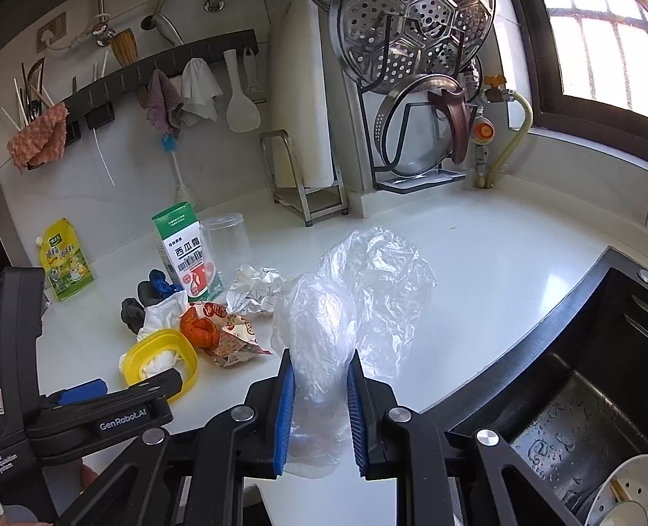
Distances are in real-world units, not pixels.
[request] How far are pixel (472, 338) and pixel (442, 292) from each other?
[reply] 7.0 cm
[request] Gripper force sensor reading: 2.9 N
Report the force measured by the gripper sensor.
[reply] 2.9 N
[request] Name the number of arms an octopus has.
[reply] Eight
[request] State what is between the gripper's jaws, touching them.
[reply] A crumpled clear plastic bag
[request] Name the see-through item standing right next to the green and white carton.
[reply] A clear plastic cup
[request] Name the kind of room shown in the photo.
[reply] A kitchen
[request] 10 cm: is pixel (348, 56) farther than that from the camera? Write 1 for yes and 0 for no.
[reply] 1
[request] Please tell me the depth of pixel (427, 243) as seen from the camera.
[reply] 36.9 cm
